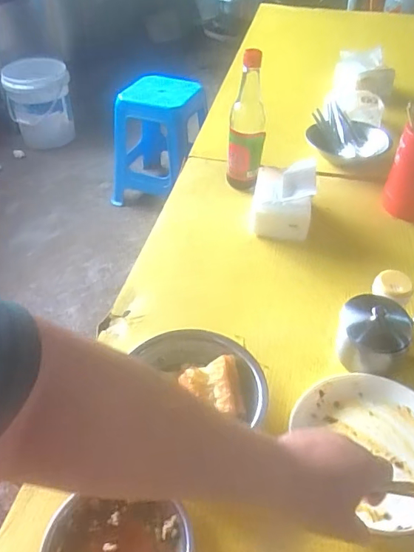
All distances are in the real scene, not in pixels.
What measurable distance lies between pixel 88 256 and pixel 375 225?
4.293 ft

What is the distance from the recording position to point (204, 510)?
1.601ft

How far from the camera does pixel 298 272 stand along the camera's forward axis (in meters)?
0.738

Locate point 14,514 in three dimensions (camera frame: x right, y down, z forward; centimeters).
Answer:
(-18.5, 22.8, 48.3)

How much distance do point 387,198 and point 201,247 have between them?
1.092 ft

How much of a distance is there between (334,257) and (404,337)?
0.725 ft

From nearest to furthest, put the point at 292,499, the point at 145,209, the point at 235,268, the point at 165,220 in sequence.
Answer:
the point at 292,499 → the point at 235,268 → the point at 165,220 → the point at 145,209

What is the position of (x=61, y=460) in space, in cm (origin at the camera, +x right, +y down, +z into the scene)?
(-8.1, 10.3, 28.0)

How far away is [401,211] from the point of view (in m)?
0.809

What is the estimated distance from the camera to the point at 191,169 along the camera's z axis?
3.054 feet

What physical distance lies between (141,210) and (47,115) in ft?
2.261

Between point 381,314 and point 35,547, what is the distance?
0.428m

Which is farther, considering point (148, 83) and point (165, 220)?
point (148, 83)

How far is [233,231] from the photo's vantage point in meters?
0.800

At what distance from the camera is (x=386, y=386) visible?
0.561 m

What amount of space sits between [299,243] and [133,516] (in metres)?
0.467

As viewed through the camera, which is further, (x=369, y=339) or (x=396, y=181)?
(x=396, y=181)

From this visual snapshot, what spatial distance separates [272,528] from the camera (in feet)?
1.548

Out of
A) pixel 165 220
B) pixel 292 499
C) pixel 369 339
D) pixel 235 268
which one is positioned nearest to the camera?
pixel 292 499

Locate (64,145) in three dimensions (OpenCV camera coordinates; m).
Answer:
(-0.718, -0.663, 2.437)

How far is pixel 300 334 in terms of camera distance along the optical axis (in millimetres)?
659

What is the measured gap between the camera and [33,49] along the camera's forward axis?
2391mm

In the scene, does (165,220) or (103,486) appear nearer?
(103,486)
